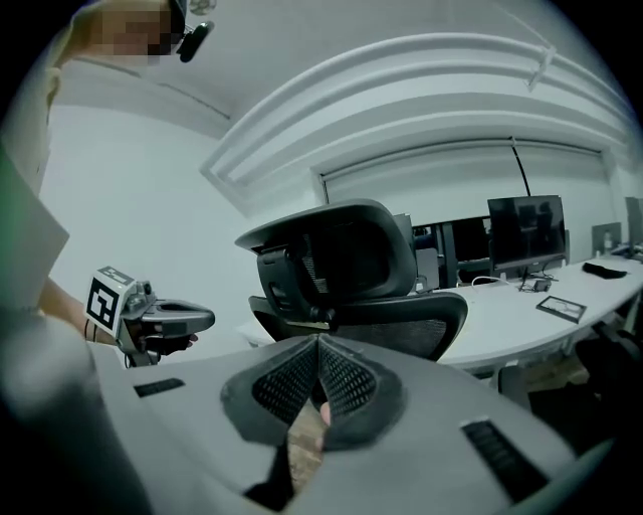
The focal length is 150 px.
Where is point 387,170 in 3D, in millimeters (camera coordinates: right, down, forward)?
(528, -703, 1058)

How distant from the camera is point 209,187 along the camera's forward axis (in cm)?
113.8

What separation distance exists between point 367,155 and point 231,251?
1.432 meters

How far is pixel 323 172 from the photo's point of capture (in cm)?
123.3

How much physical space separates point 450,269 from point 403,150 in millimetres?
974

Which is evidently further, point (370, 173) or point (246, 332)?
point (370, 173)

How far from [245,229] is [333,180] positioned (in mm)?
984

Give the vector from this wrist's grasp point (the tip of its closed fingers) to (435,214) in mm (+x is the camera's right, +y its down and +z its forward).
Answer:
(859, -379, 846)

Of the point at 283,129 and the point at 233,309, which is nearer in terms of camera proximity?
the point at 283,129

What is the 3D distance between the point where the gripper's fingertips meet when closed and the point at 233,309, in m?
1.417

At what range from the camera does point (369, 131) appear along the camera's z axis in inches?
35.44

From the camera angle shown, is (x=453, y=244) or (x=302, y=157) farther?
(x=302, y=157)

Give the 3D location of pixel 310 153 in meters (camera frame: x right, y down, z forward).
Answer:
(-0.085, -0.875, 1.116)

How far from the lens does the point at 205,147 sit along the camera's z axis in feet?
3.541

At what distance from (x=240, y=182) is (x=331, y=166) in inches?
38.84

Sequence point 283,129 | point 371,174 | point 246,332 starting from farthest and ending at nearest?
point 371,174 → point 283,129 → point 246,332

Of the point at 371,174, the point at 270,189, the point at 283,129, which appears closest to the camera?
the point at 283,129

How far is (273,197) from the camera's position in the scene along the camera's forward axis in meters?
1.329

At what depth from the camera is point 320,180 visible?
1.268m

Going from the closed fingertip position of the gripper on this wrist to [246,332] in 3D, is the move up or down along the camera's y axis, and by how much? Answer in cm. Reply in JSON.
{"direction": "down", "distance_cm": 32.8}

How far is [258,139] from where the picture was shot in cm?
92.0

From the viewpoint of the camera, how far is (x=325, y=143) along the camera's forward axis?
104.9cm

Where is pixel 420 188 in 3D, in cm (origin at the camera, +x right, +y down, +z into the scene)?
(75.2, -53.0, 97.2)

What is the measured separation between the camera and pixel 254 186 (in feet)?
4.685

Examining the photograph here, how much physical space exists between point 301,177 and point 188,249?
3.576 feet

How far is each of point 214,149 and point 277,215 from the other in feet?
2.543

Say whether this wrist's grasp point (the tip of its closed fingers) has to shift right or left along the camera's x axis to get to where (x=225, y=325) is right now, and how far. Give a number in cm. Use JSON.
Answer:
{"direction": "left", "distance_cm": 81.9}
